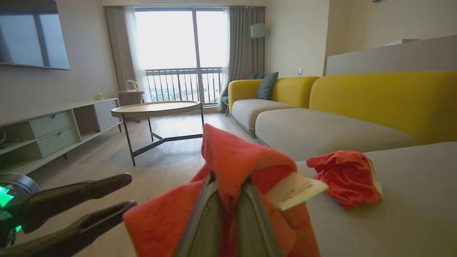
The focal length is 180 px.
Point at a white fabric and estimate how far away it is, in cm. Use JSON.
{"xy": [308, 133], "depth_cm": 98.6}
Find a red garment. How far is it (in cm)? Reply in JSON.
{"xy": [341, 167], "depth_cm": 37.4}
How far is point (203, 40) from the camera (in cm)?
362.8
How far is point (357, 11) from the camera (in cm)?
185.2
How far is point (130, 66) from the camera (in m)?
3.286
